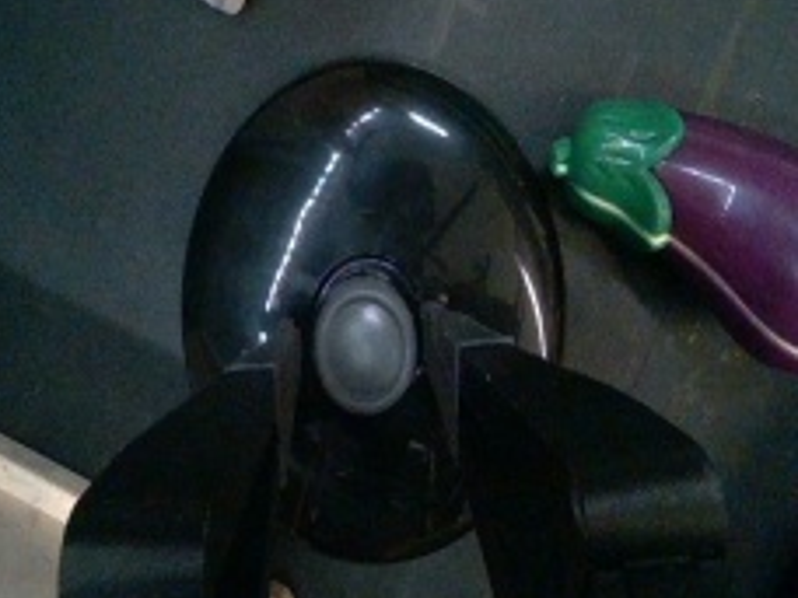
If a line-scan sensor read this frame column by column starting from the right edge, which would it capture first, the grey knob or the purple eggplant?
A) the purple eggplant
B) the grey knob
A) the purple eggplant
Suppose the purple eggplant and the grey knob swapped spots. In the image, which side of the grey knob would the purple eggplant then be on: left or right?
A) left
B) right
A) left
